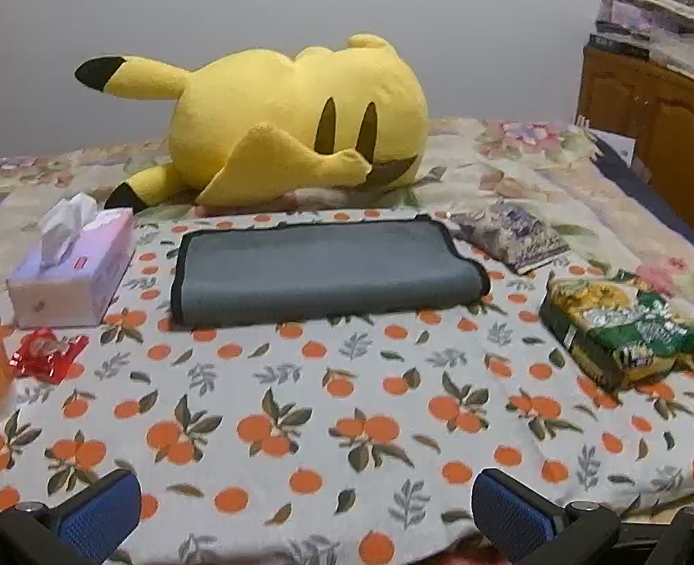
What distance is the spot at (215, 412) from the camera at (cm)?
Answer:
36.0 cm.
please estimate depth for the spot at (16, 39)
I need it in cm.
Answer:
139.0 cm.
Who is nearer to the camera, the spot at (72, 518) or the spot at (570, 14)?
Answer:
The spot at (72, 518).
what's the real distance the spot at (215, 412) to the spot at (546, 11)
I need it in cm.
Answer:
200.1 cm.
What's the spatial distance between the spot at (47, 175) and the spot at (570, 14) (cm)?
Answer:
191.1 cm.
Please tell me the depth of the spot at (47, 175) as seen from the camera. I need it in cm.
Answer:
85.2 cm.
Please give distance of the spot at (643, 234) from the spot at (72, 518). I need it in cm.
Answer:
88.7 cm.
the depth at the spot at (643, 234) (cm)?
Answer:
76.7 cm.
